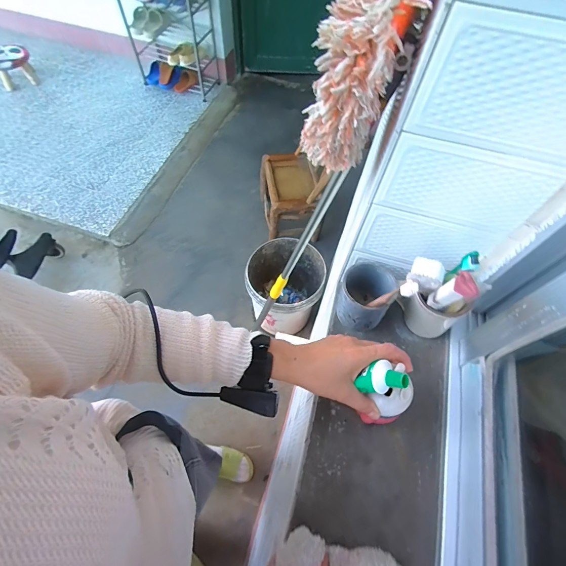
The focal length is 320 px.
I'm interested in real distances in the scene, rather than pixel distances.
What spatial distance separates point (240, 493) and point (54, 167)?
221.3 cm

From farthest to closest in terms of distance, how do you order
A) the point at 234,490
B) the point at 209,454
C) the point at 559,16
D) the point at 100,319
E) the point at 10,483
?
the point at 234,490 > the point at 209,454 > the point at 100,319 > the point at 559,16 > the point at 10,483

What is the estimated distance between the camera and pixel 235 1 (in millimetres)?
1653

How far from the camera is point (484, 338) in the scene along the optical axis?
438mm

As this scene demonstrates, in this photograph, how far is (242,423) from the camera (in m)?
1.299

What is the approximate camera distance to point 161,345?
0.347 meters

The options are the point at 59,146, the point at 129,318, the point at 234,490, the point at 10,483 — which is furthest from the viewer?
the point at 59,146

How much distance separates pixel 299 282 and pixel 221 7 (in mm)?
1457

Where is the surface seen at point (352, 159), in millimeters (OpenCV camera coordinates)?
(80, -144, 370)

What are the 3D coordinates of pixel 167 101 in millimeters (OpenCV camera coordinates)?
(-872, -1368, 2404)

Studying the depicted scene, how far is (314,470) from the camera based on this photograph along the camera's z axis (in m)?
0.432

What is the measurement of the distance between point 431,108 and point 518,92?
0.064m

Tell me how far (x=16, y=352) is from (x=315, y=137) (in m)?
0.310

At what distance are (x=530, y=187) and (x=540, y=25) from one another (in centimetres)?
15.3

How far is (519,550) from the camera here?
1.070 feet

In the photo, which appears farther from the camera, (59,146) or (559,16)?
(59,146)

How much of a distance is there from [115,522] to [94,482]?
0.029m

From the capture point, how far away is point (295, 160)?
1.670 m

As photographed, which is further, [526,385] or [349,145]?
[526,385]

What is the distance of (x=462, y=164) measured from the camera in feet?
1.074

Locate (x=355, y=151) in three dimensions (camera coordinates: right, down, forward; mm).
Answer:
(81, -147, 355)

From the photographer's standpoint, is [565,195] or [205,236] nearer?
[565,195]

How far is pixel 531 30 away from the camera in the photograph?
8.86 inches
